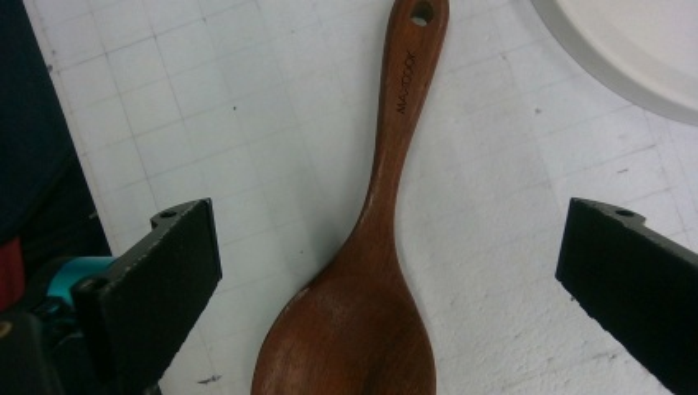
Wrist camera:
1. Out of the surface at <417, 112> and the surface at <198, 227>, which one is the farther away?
the surface at <417, 112>
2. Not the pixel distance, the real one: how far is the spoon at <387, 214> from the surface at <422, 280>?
3.5 centimeters
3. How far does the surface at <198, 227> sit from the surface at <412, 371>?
10.3 centimeters
